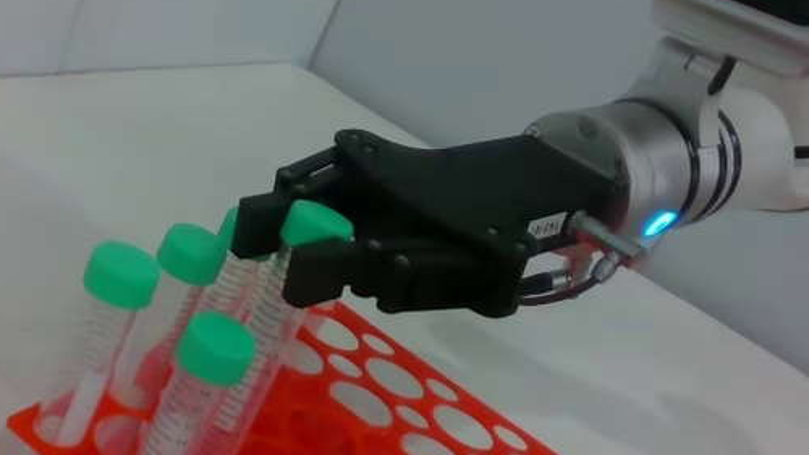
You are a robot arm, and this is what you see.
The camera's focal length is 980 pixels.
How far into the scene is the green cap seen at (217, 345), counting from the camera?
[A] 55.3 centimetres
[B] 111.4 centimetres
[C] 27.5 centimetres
C
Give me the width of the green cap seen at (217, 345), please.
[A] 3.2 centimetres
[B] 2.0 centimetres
B
